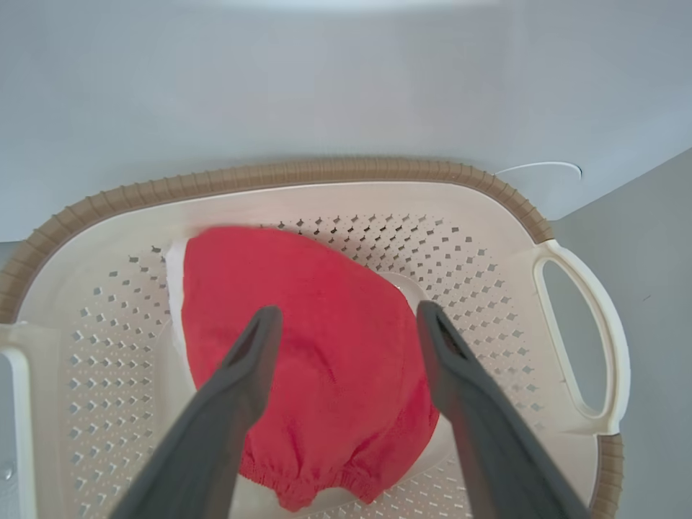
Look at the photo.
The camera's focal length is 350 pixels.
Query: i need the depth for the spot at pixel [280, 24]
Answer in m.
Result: about 0.112m
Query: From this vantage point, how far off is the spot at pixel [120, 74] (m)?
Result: about 0.119m
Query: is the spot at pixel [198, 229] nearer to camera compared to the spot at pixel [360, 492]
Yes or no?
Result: yes
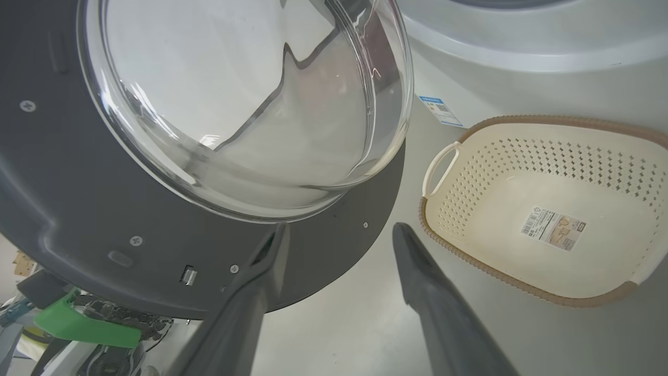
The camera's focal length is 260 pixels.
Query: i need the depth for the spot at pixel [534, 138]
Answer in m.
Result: about 0.391m
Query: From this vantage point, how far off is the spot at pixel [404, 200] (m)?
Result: about 0.645m
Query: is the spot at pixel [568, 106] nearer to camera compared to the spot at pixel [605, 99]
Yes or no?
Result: no
